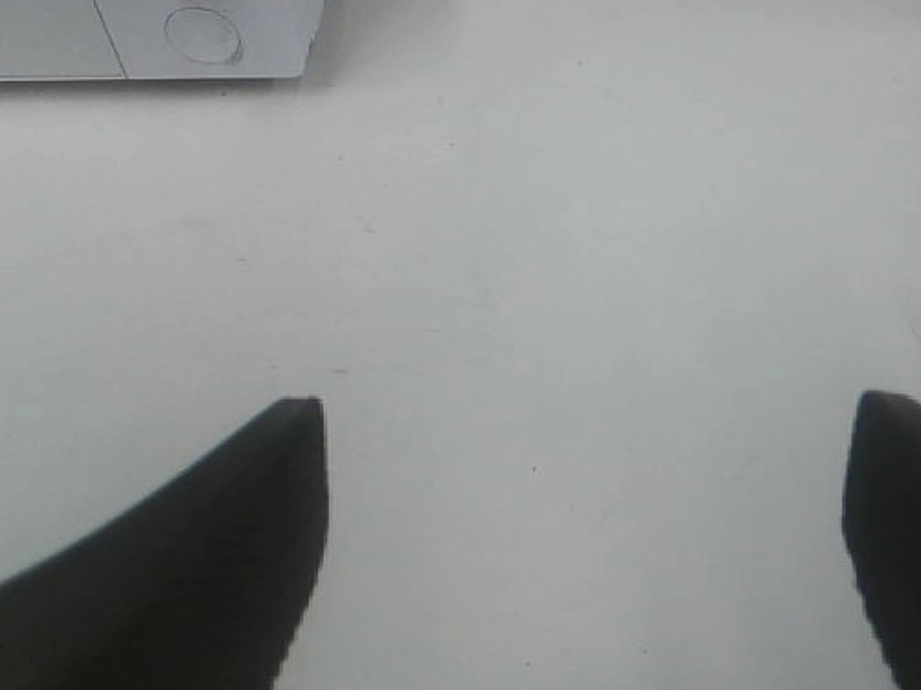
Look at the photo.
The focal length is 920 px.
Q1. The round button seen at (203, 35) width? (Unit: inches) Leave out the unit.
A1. 1.4

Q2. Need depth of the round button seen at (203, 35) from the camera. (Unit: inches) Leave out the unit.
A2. 18.7

